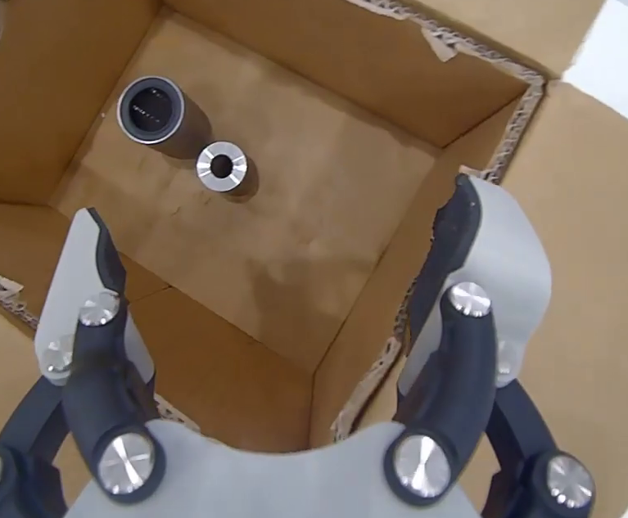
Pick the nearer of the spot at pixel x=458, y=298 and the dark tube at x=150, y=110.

Comparing the spot at pixel x=458, y=298 and the dark tube at x=150, y=110, the smaller distance from the camera belongs to the spot at pixel x=458, y=298.

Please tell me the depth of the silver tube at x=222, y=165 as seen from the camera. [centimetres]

The distance between the lens and the silver tube at x=222, y=165 is 29.2 cm.

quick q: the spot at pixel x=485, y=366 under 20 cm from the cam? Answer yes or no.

yes

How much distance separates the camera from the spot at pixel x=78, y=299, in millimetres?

The spot at pixel x=78, y=299 has a depth from the camera of 92 mm.

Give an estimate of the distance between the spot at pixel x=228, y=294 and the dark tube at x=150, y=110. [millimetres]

The estimated distance from the dark tube at x=150, y=110 to the spot at pixel x=228, y=294 is 163 mm.

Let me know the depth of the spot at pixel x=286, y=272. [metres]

The z-distance from the camera to the spot at pixel x=286, y=272 is 0.337 m.

